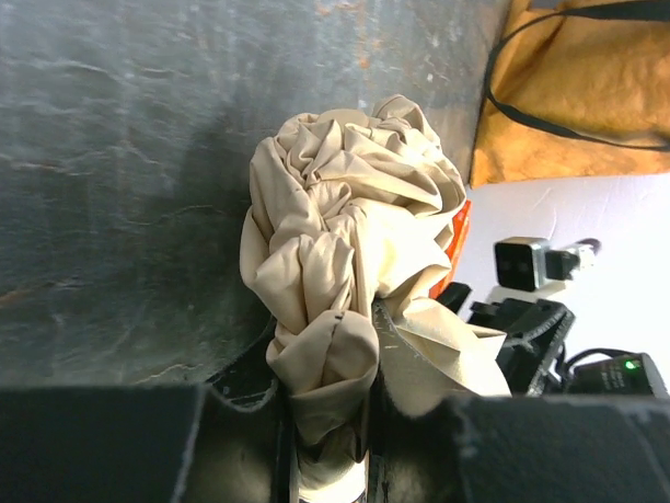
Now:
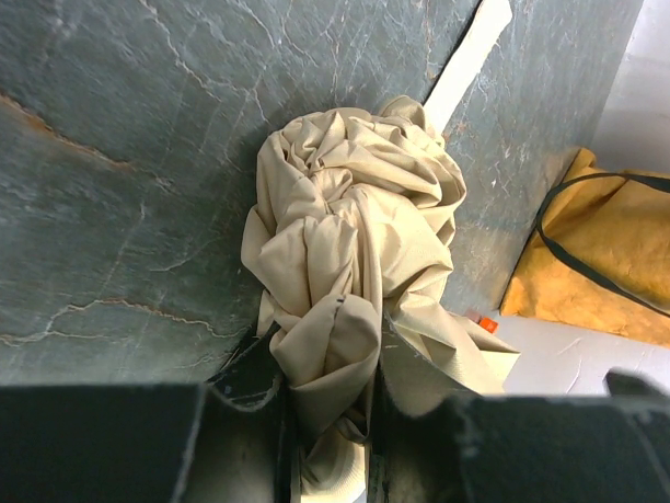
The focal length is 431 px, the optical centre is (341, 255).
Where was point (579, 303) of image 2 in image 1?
[543, 156]
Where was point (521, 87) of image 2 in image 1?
out of view
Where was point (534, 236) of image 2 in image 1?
[486, 103]
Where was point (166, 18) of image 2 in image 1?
out of view
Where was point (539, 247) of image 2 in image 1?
[493, 113]
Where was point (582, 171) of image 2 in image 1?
[521, 18]
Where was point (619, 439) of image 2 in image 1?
on the gripper
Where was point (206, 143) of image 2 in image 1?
[95, 221]
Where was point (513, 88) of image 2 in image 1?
out of view
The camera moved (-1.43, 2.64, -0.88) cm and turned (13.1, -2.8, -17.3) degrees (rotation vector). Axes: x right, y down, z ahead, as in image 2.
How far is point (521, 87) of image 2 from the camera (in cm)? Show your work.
Match in image 1: out of view, so can't triangulate
Depth by eye ~ 27.8 cm
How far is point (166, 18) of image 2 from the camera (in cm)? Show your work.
Match in image 1: out of view, so can't triangulate
Depth by eye ~ 8.3 cm
